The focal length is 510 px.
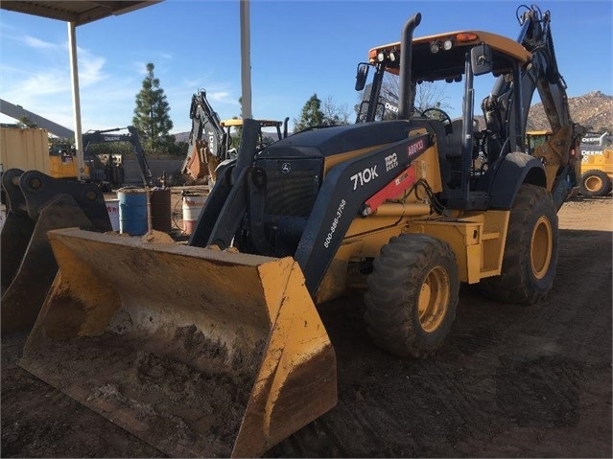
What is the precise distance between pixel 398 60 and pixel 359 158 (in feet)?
7.68

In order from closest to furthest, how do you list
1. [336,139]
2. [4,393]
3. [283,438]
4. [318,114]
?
[283,438] → [4,393] → [336,139] → [318,114]

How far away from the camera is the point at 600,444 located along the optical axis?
295cm

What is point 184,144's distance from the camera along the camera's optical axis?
42.8 meters

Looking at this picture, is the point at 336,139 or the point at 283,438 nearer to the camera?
the point at 283,438

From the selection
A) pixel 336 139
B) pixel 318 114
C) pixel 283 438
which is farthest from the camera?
pixel 318 114

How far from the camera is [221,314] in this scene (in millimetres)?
3445

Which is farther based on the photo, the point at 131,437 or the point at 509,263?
the point at 509,263

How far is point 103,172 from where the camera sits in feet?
95.1

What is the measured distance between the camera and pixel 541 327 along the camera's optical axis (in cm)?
496

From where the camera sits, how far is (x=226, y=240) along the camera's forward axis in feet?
12.8

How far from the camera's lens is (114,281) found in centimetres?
412

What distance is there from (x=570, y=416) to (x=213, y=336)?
238 cm

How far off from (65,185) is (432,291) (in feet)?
12.2

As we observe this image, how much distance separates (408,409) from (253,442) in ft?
3.87

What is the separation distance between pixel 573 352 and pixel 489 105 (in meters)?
3.08

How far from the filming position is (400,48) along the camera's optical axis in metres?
5.43

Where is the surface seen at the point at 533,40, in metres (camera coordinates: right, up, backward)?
(3.00, 2.50, -6.79)

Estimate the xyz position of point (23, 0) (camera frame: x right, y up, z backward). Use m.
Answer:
(-4.48, 3.63, -8.14)

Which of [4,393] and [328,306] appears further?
[328,306]

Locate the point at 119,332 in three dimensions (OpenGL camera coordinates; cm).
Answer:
(-151, -83, -416)

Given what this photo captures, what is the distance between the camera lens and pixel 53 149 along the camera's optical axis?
93.7 feet

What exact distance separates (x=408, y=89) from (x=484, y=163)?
1486mm
